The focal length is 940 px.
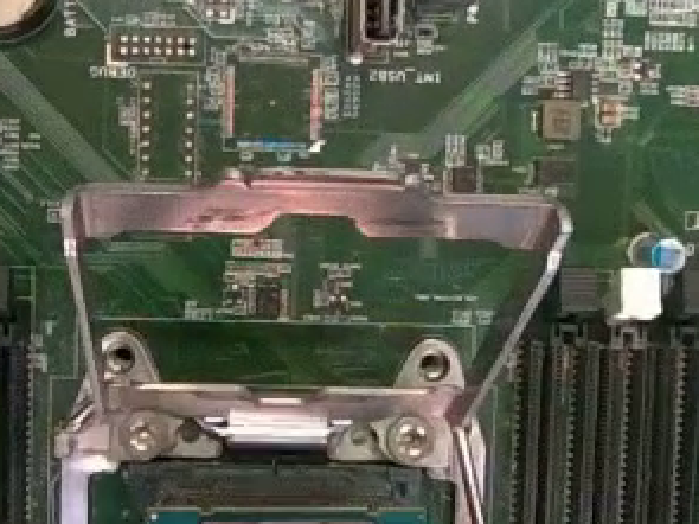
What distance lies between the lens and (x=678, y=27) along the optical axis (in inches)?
7.04

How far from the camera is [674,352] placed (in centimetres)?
17.5

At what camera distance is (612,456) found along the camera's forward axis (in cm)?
17.6

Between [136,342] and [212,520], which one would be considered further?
[136,342]

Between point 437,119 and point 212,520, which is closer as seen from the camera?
point 212,520

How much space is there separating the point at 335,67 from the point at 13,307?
0.231 ft

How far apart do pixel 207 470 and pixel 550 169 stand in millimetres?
81

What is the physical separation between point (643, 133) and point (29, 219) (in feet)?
0.37

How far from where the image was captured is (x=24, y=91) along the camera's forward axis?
0.16 metres

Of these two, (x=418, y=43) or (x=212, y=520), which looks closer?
(x=212, y=520)

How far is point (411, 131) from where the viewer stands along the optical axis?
17.2cm

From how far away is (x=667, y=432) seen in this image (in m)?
0.18

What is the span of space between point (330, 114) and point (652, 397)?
0.08 m

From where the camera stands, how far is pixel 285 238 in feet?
0.56

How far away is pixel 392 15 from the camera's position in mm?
160

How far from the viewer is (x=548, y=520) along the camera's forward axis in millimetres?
175

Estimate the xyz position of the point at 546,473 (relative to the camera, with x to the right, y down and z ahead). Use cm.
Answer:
(3.5, 3.8, 17.5)

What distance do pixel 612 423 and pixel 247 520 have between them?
7.1cm

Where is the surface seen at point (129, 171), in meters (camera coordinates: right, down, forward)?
(-0.039, -0.016, 0.165)

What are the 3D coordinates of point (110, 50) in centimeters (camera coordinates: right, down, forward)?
(-4.3, -3.8, 16.3)
